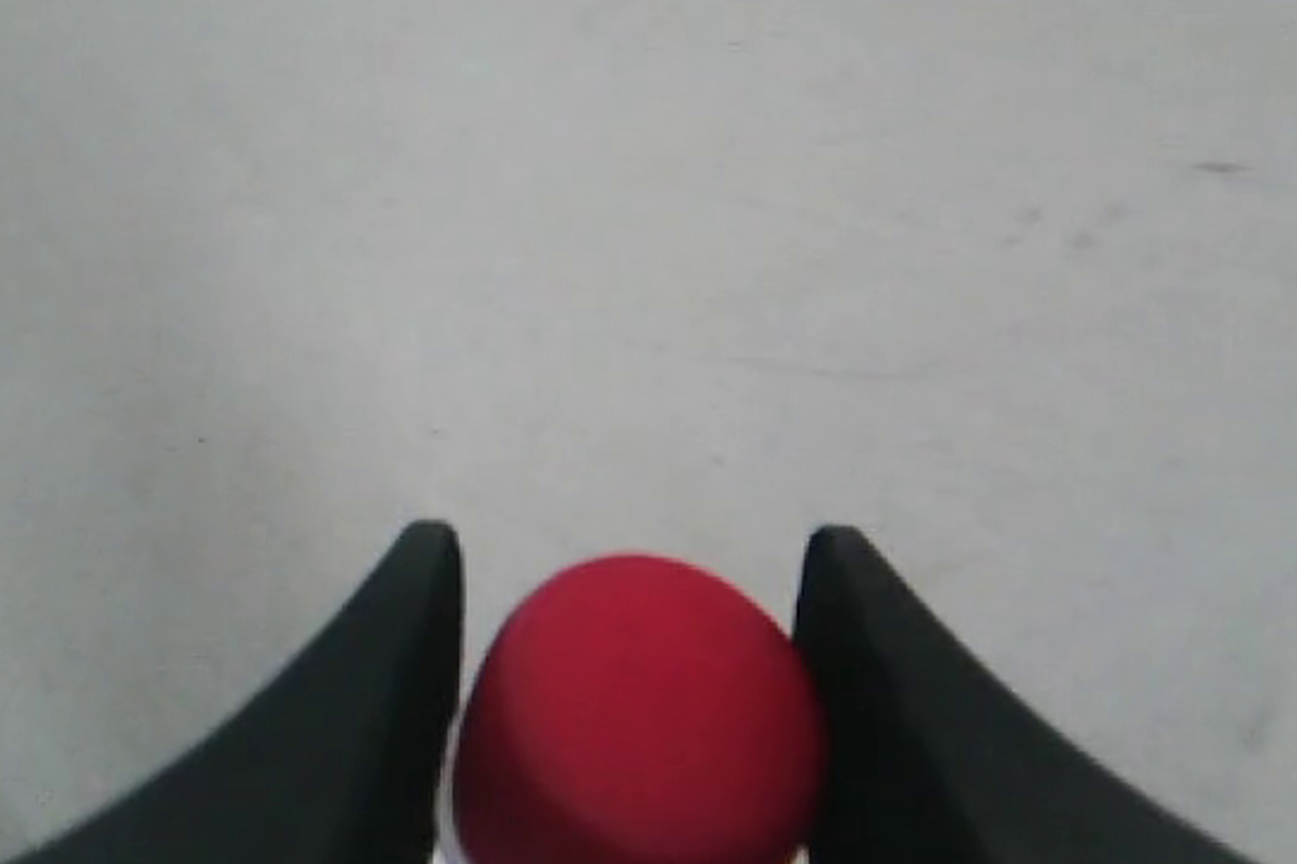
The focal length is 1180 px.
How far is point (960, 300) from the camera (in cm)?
26.0
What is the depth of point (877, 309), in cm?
27.0
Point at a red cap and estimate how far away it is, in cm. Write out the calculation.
Position in the image: (637, 733)
Edge pixels: (458, 737), (821, 737)
Span in the image = 821 − 458 = 363 px
True span ≈ 3.0 cm
Depth = focal length × true span / span in the image = 1180 × 3.0 / 363 = 9.8 cm
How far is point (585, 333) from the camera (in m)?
0.31
